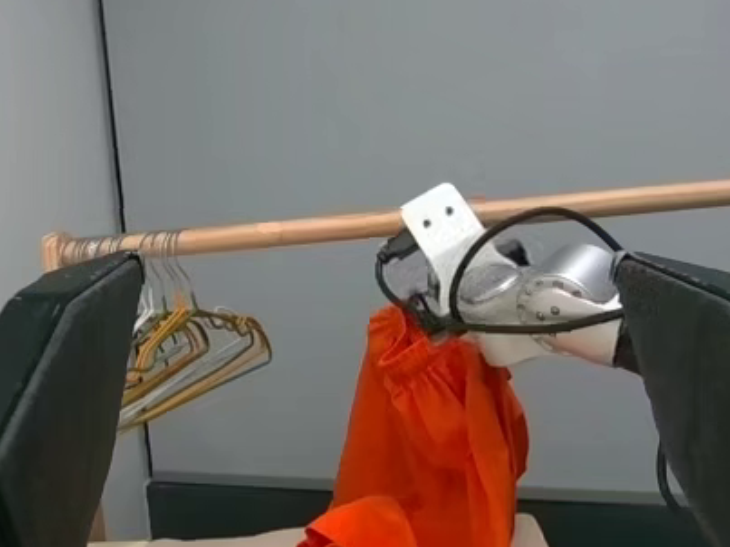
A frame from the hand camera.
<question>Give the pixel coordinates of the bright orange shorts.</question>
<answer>x=430, y=482</answer>
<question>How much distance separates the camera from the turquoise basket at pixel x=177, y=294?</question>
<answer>not in the image</answer>
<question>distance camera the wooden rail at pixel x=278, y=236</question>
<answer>0.732 m</answer>
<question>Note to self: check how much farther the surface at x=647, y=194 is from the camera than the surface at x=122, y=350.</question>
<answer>0.555 m</answer>
